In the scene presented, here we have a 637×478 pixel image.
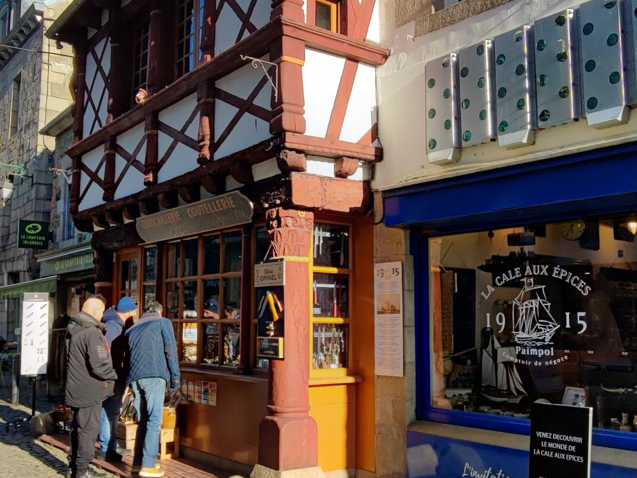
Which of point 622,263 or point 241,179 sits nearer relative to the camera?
point 622,263

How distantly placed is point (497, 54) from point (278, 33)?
72.0 inches

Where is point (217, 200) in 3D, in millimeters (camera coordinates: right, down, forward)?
(-980, -379, 6949)

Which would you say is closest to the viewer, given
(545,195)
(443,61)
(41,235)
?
(545,195)

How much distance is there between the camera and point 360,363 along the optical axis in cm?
655

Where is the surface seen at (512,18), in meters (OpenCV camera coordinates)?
(1.49, -1.69, 5.47)

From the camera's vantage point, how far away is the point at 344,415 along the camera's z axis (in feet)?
21.2

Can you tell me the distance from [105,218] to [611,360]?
6680mm

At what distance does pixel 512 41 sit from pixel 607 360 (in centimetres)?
244

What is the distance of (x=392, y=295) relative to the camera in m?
6.20

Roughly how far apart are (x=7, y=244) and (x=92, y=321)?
12.9 metres

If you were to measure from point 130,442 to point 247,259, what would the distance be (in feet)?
8.01

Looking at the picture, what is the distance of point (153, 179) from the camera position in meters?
8.20

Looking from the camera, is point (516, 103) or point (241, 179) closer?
point (516, 103)

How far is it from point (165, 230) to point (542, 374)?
4.59m

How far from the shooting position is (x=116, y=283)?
9912 mm

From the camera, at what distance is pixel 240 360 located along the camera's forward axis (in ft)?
23.4

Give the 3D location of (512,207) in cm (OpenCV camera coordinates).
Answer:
(140, -23, 508)

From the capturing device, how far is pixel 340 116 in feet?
20.6

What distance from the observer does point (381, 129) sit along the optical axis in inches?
255

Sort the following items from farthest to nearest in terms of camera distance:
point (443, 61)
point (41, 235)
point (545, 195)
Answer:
point (41, 235) > point (443, 61) > point (545, 195)

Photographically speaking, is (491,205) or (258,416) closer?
(491,205)

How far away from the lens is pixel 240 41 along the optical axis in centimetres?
653
